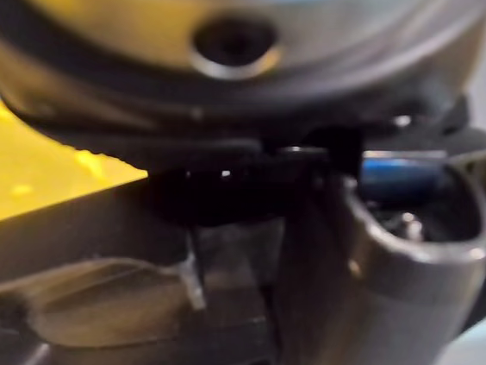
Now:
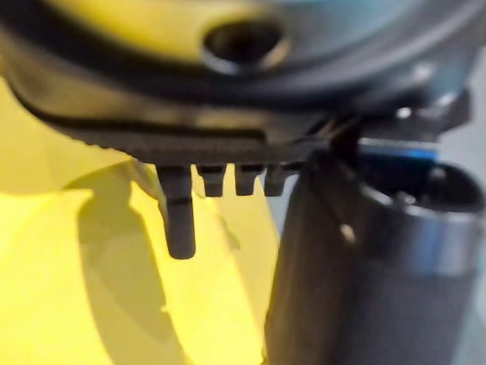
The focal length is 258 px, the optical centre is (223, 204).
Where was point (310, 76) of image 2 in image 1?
moved
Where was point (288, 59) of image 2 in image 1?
moved
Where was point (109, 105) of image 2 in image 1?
moved
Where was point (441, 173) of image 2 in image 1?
on the gripper
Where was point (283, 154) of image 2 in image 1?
on the gripper
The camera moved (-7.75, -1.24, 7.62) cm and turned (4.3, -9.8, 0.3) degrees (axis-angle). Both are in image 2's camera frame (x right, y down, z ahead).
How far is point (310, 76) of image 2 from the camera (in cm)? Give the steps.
Same point in image 1: it moved, so can't triangulate
Depth by eye: about 4.6 cm
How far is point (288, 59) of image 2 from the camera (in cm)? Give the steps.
Same point in image 1: it moved, so can't triangulate
Depth by eye: about 4.5 cm
